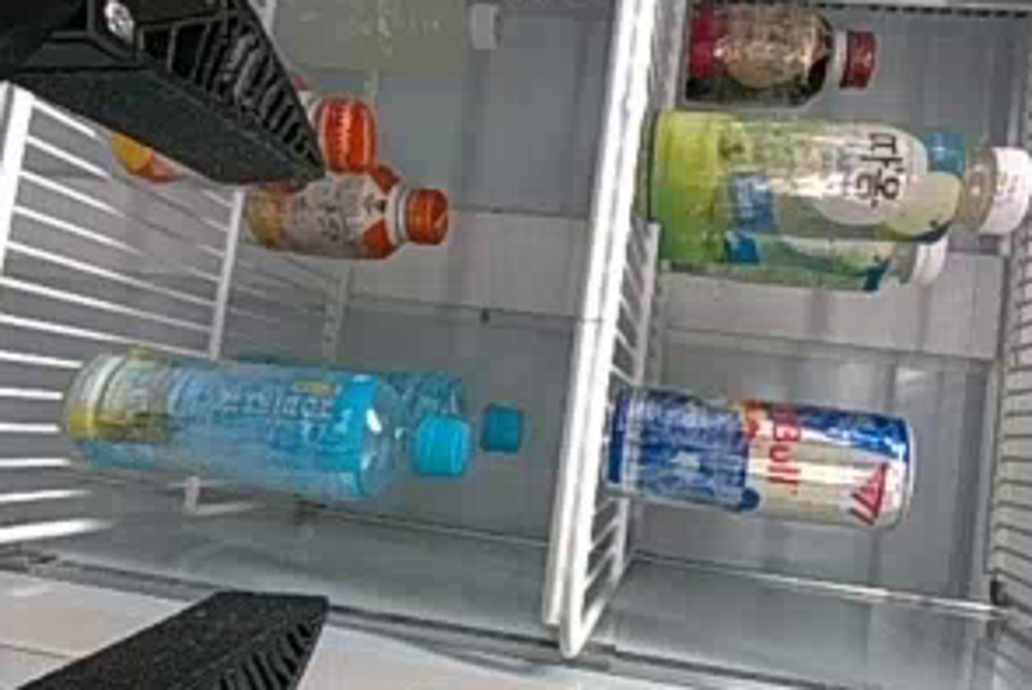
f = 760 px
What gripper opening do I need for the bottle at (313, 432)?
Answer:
5.8 centimeters or so.
